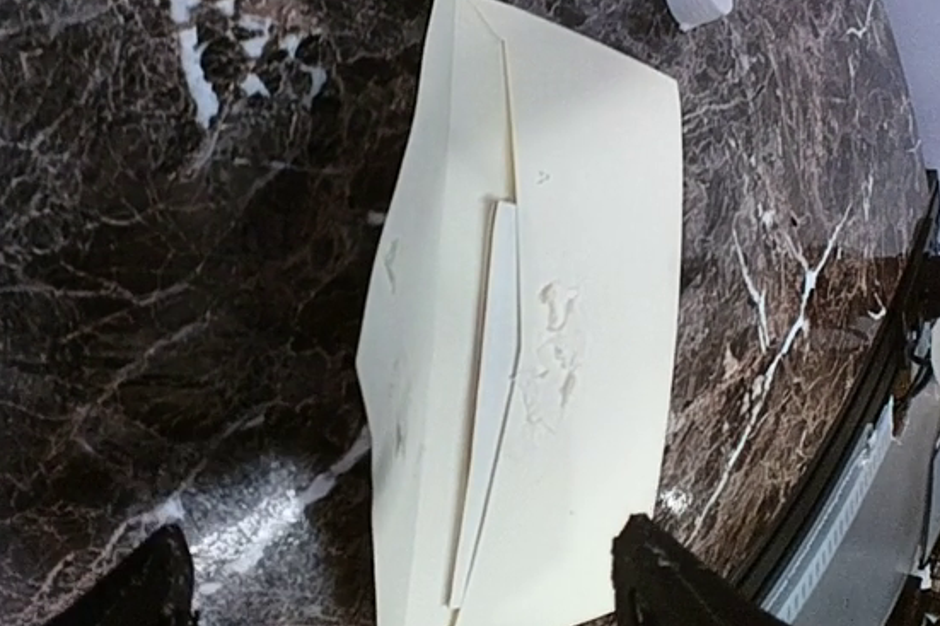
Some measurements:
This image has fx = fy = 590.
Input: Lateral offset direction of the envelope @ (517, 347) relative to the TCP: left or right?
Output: right
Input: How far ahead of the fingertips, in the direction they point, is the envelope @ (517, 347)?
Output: 8.5 cm
